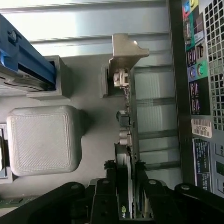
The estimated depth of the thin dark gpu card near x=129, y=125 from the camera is 146 millimeters.
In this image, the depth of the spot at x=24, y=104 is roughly 208 millimeters.
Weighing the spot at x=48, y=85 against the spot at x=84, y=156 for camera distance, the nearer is the spot at x=48, y=85.
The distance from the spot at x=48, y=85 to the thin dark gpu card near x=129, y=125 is 84 millimeters.
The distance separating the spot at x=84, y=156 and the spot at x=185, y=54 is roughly 163 millimeters.
